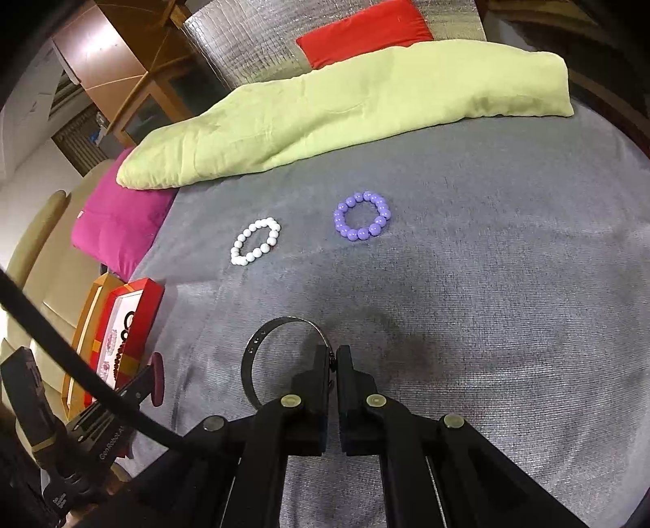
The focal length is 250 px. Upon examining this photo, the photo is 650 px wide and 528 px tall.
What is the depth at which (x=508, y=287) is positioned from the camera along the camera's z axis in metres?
0.128

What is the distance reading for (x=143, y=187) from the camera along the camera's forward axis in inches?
15.82

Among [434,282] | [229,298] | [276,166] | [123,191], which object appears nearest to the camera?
[434,282]

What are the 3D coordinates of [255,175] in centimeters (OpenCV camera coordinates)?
(-12.3, -18.5, 37.7)

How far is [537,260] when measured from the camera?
12.6cm

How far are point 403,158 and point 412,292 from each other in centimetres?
16.8

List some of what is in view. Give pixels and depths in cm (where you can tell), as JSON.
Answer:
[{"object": "purple bead bracelet", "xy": [362, 216]}, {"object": "white bead bracelet", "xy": [255, 241]}, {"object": "grey metal bangle", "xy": [260, 345]}, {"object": "red box", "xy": [138, 321], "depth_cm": 25.9}]

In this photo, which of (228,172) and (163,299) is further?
(228,172)

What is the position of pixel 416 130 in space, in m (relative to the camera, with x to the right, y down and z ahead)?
(0.114, -0.202, 0.264)

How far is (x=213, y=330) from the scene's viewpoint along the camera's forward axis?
221 millimetres

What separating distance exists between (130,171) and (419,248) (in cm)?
57.1

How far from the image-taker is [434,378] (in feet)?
0.402

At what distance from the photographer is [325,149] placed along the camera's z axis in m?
0.316

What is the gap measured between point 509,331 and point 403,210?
0.129m

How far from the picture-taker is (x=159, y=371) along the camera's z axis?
0.163 meters

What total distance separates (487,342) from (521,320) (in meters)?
0.026

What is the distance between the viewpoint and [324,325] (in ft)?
0.561

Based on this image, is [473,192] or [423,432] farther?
[473,192]
